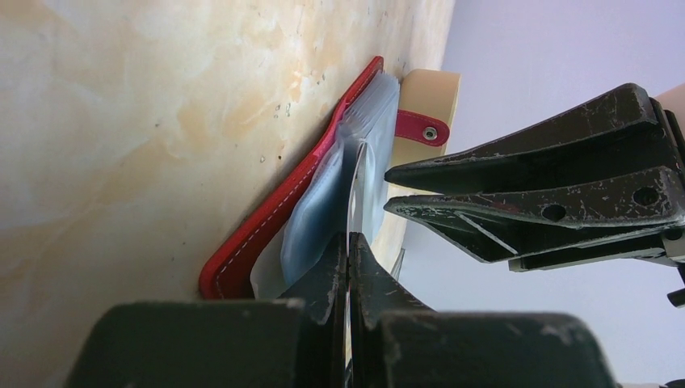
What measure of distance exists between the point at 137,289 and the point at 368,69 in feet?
0.491

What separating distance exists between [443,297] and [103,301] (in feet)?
2.592

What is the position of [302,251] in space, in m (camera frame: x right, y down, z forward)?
(-0.015, 0.019, 0.116)

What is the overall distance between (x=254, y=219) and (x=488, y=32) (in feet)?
2.283

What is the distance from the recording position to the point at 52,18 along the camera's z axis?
0.044 metres

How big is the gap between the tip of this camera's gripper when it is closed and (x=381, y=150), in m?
0.061

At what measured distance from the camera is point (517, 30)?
63.9 cm

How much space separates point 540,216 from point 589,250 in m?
0.045

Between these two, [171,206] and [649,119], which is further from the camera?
[649,119]

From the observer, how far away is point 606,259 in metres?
0.179

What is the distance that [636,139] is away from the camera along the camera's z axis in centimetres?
15.8

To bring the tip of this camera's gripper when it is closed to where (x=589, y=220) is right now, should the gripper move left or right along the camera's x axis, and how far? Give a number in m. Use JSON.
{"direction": "right", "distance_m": 0.105}

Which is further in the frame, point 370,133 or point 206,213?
point 370,133

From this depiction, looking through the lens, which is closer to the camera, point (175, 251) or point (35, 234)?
point (35, 234)

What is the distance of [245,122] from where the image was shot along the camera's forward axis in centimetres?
9.0

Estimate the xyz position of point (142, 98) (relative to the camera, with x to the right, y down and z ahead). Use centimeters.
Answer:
(-3.5, -1.6, 5.9)

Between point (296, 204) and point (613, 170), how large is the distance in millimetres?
147

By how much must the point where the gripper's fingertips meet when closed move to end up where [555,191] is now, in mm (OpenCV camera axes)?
(97, -21, 12)

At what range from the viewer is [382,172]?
0.201 meters

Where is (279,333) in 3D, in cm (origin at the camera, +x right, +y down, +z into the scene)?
(-0.6, 1.2, 3.1)

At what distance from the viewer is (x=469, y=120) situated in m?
0.692

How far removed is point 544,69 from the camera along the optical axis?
63.8 cm

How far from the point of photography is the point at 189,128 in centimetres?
7.2

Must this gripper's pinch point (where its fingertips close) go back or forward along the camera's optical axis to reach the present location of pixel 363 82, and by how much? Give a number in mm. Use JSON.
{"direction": "forward", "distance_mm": 23}

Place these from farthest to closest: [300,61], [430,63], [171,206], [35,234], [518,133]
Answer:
[430,63]
[518,133]
[300,61]
[171,206]
[35,234]

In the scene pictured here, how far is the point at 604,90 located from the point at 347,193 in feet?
2.239

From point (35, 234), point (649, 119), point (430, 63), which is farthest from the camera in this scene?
point (430, 63)
